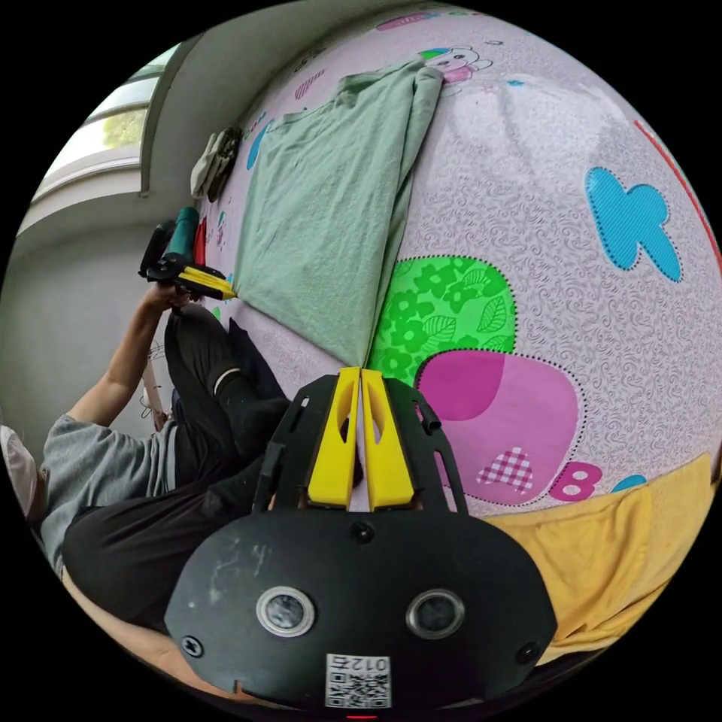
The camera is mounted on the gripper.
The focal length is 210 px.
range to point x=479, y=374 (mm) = 148
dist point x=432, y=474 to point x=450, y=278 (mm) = 142
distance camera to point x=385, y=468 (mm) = 67
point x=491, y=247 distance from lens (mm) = 122
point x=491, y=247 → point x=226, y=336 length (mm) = 586
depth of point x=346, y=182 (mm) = 170
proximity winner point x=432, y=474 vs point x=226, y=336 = point x=432, y=474
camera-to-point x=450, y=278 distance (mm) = 148
